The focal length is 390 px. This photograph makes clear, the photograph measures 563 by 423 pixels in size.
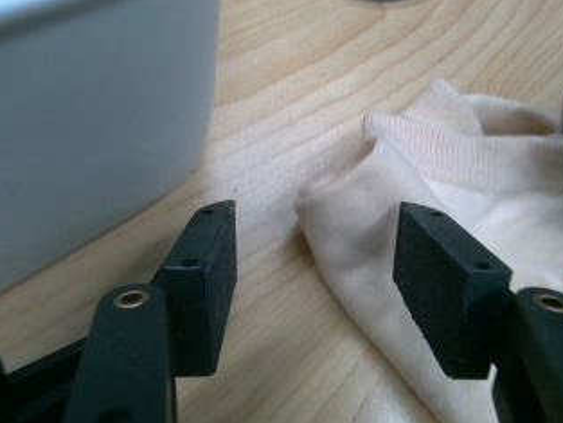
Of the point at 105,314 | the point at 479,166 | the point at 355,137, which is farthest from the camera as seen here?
the point at 355,137

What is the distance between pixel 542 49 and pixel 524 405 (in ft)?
0.646

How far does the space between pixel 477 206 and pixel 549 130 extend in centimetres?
3.8

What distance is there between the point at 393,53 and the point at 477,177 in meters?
0.079

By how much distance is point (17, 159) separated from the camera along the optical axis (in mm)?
66

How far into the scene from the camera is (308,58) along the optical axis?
163mm

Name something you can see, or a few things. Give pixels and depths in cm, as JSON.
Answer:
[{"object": "sock", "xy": [482, 200], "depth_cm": 12.5}]

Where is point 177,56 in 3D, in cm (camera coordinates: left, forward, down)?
(2.0, 7.4, -2.9)

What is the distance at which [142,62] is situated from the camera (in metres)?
0.068

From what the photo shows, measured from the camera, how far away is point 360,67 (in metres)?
0.166

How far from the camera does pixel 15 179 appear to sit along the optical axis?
0.228 feet

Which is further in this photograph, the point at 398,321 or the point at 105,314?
the point at 398,321

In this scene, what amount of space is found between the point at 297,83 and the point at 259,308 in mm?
90

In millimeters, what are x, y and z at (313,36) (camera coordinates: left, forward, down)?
(-14, 169, -76)

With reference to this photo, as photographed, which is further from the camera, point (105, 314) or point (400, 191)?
point (400, 191)

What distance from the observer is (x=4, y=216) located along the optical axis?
7.6 centimetres

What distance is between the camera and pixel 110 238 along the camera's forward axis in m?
0.115

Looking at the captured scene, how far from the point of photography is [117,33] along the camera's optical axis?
0.192 ft
